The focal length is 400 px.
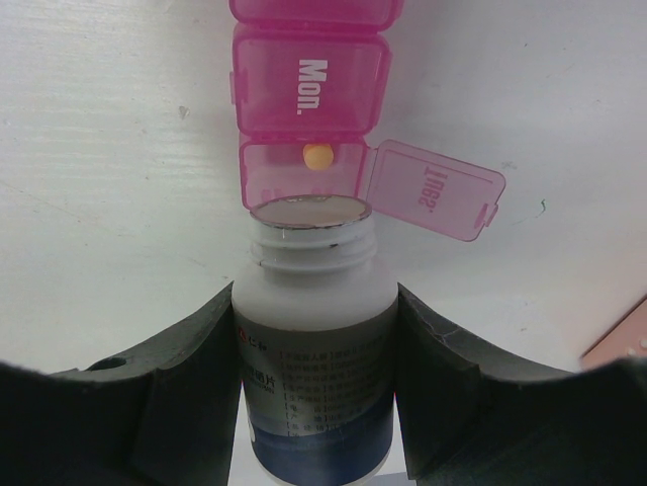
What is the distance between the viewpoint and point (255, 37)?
0.289ft

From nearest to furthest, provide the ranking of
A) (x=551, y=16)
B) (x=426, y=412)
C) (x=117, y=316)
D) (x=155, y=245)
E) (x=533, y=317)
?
(x=426, y=412), (x=551, y=16), (x=155, y=245), (x=117, y=316), (x=533, y=317)

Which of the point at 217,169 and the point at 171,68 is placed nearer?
the point at 171,68

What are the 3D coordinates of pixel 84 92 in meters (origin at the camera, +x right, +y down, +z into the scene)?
(-0.069, -0.044, 0.113)

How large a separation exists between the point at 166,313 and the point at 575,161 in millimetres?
200

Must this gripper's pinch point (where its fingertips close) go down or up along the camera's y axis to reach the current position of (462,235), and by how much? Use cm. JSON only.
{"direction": "up", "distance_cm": 2.0}

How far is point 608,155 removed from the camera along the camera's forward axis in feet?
0.531

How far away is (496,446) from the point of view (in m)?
0.061

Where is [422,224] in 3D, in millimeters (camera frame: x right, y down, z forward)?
(32, -7, 129)

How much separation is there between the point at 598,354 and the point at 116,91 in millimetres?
359

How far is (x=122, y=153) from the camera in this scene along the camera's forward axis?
130mm

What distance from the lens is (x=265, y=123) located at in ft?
0.339

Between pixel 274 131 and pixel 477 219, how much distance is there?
0.214 ft

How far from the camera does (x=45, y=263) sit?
0.161 m

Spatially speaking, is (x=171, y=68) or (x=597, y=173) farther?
(x=597, y=173)

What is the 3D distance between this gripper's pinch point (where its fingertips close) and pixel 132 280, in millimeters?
89

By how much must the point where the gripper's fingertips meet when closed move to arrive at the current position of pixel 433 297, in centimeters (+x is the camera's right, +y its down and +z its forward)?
(6.4, 1.3, 7.5)

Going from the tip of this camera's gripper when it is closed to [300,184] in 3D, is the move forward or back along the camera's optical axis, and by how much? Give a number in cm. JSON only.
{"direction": "back", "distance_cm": 2.7}

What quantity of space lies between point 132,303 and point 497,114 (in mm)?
178

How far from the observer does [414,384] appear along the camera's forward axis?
10.5cm

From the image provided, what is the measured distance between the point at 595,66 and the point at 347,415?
13.8cm

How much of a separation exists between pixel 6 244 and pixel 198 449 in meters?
0.125

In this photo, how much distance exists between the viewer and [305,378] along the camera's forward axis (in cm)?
10.1

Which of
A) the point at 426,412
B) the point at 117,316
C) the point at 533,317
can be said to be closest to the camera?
the point at 426,412

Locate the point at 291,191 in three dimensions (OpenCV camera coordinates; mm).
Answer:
(-10, -16, 124)

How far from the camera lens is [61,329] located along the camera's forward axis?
0.644 feet

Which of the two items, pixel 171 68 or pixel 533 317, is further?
pixel 533 317
